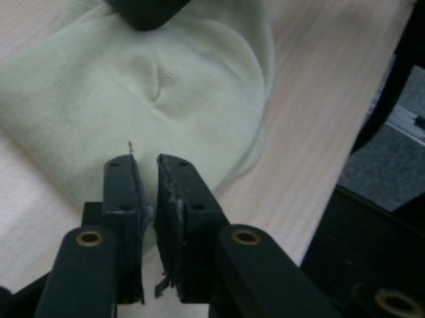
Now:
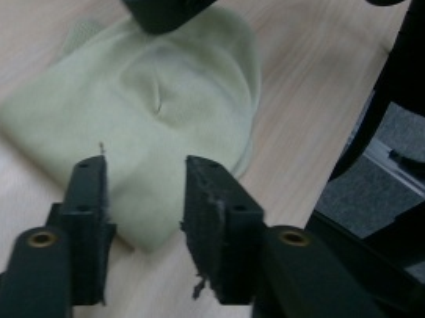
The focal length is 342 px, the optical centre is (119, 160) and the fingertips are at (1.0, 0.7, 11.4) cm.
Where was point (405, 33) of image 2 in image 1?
out of view
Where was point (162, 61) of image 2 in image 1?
[162, 42]
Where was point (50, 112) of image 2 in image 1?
[38, 95]
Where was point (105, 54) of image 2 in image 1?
[102, 31]
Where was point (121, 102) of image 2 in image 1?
[115, 87]
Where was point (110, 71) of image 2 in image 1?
[105, 51]
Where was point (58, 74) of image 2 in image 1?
[50, 50]
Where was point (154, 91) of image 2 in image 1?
[152, 76]
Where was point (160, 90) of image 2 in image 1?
[159, 74]
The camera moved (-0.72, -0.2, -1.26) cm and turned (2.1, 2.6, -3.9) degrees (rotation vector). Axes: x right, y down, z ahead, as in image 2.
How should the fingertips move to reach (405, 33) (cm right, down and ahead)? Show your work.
In image 1: out of view, so can't triangulate
Depth by eye ≈ 21.7 cm
Right of the camera ≈ 18.4 cm
Down from the camera ≈ -8.1 cm
Offset = (right, down, depth) - fingertips = (18.4, -8.1, 21.7) - (1.0, 0.7, 11.4) = (17.4, -8.8, 10.3) cm
Would the fingertips close on that exact spot? no
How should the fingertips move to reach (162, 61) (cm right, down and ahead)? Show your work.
In image 1: (162, 42)
Lens distortion: small
Without the rotation = (162, 42) rotated by (-2.1, -2.6, 3.9) degrees = (153, 59)
Disparity in x = 153 - 162 = -9 px, too small to triangulate
Depth by eye ≈ 15.1 cm
Right of the camera = (x - centre x) × depth / focal length = (162 - 119) × 15.1 / 342 = 1.9 cm
Down from the camera = (y - centre y) × depth / focal length = (61 - 160) × 15.1 / 342 = -4.4 cm
Offset = (right, down, depth) - fingertips = (1.9, -4.4, 15.1) - (1.0, 0.7, 11.4) = (0.9, -5.1, 3.7) cm
Would the fingertips close on that exact spot? no
